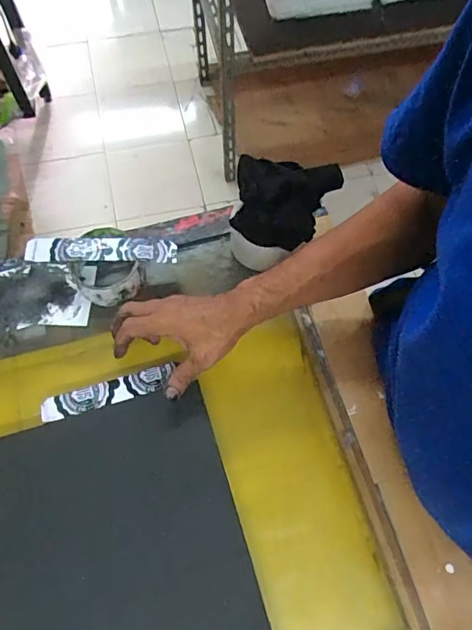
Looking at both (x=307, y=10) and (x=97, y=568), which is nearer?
(x=97, y=568)

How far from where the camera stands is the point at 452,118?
0.274 metres

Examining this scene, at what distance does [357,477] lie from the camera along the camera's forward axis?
0.502 m

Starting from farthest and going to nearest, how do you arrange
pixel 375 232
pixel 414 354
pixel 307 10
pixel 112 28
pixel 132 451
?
pixel 112 28, pixel 307 10, pixel 132 451, pixel 375 232, pixel 414 354

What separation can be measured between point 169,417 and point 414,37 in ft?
3.985

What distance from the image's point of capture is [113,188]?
156.4 cm

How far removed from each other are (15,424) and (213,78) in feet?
5.383

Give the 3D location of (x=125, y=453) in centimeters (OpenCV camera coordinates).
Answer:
(-11.8, 14.7, 51.1)

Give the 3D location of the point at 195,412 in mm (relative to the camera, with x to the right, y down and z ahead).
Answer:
(-44, 107, 526)

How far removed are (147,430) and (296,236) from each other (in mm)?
273

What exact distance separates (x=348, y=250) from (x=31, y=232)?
129.7 cm

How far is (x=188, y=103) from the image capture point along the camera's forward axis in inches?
70.11

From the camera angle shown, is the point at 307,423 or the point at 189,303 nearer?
the point at 189,303

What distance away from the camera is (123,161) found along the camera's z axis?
61.99 inches

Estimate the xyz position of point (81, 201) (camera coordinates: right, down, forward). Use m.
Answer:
(-0.495, -0.364, 1.541)

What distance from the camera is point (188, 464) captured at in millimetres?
512

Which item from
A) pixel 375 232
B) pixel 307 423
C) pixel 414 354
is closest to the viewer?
pixel 414 354

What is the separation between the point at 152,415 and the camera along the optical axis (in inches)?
20.66

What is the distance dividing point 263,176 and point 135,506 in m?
0.381

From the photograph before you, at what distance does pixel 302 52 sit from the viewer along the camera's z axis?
3.885 ft

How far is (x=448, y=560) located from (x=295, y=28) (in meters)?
1.269

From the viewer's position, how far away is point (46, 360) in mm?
587

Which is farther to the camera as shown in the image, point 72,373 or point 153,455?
point 72,373
